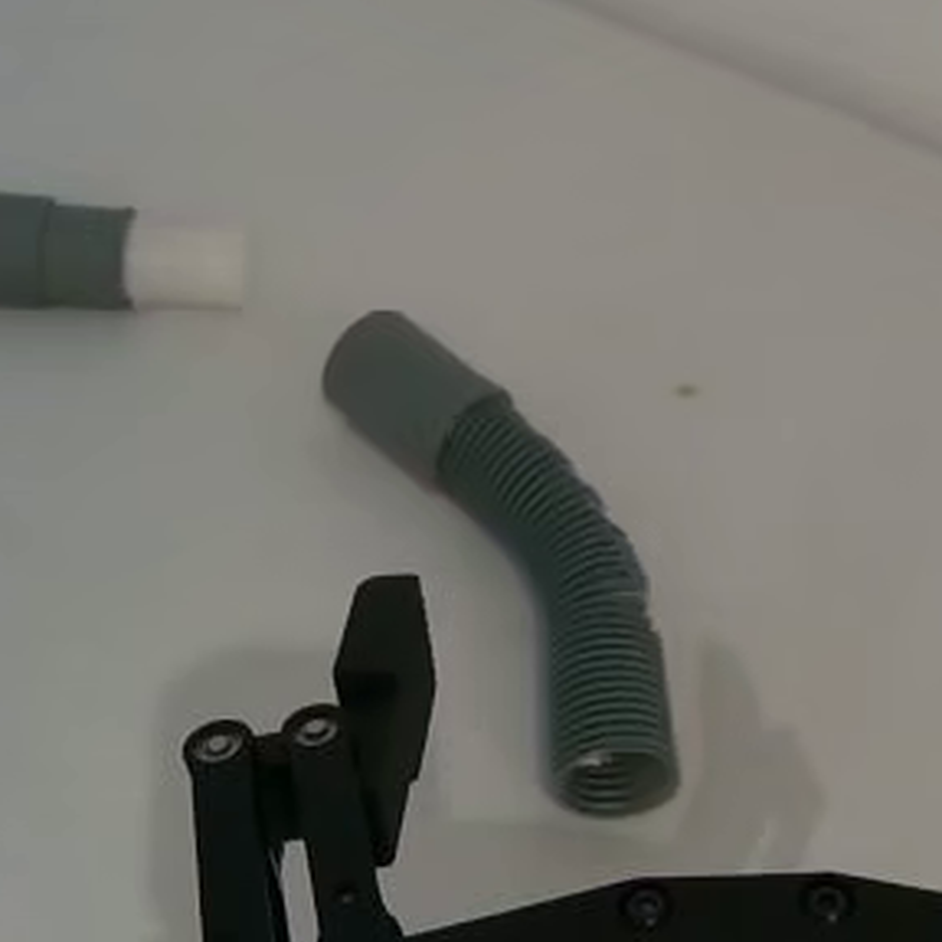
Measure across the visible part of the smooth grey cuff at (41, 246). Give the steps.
True size ≈ 2.4 cm
Opposite edges: (37, 304), (45, 200)
Apparent size = √((45 − 37)² + (304 − 200)²) = 104 px
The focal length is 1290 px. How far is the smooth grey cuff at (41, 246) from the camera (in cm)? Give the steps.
Distance = focal length × true size / apparent size = 1290 × 2.4 / 104 = 29.8 cm
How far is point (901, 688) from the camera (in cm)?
27.5
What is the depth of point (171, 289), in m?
0.304
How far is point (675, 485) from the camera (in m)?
0.301
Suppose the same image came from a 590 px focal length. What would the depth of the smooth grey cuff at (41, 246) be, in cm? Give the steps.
Distance = focal length × true size / apparent size = 590 × 2.4 / 104 = 13.6 cm
